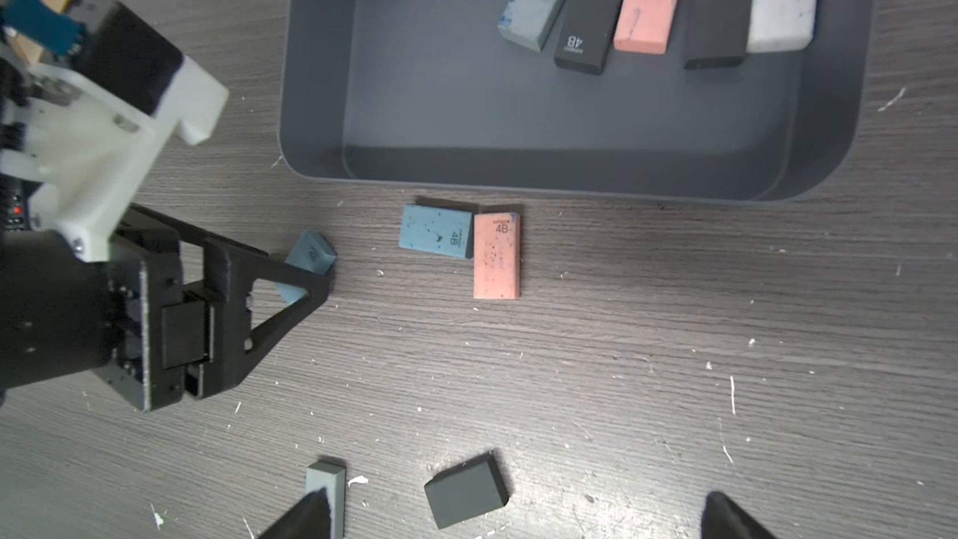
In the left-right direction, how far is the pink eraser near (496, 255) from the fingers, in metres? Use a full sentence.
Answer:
The sideways correction needed to align the end effector with the pink eraser near (496, 255) is 0.017 metres left.
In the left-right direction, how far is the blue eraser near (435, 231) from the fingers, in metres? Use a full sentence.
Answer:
The sideways correction needed to align the end effector with the blue eraser near (435, 231) is 0.052 metres left.
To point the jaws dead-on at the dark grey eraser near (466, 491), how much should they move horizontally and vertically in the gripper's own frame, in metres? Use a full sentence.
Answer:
Aligning the claw with the dark grey eraser near (466, 491) in the end effector's frame takes 0.033 metres left and 0.099 metres down.
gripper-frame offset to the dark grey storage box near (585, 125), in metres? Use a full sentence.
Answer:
The hand-frame displacement from the fingertips to the dark grey storage box near (585, 125) is 0.030 metres right, 0.071 metres up and 0.153 metres forward.
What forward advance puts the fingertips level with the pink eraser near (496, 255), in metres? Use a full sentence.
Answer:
Along the gripper's pointing direction, the pink eraser near (496, 255) lies ahead of the fingertips by 0.130 metres.
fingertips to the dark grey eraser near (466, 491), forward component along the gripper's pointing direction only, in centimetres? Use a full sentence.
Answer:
For the fingertips to be even with the dark grey eraser near (466, 491), the arm must advance 8.0 centimetres.
